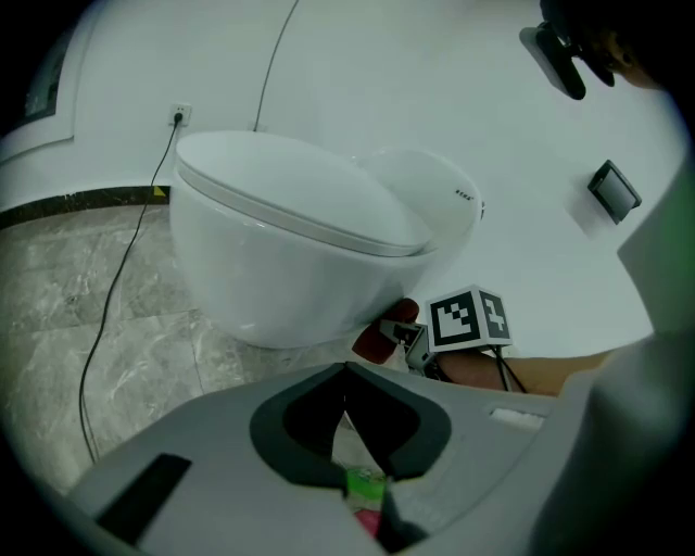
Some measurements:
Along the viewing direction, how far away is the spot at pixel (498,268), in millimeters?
479 mm.
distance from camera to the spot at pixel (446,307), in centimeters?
16.6 cm.
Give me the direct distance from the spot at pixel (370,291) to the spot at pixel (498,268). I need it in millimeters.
591 mm.
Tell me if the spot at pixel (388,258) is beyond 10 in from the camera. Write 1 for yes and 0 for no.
0
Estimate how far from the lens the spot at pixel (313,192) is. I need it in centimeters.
14.6 cm.
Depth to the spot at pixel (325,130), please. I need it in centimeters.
66.7 cm.
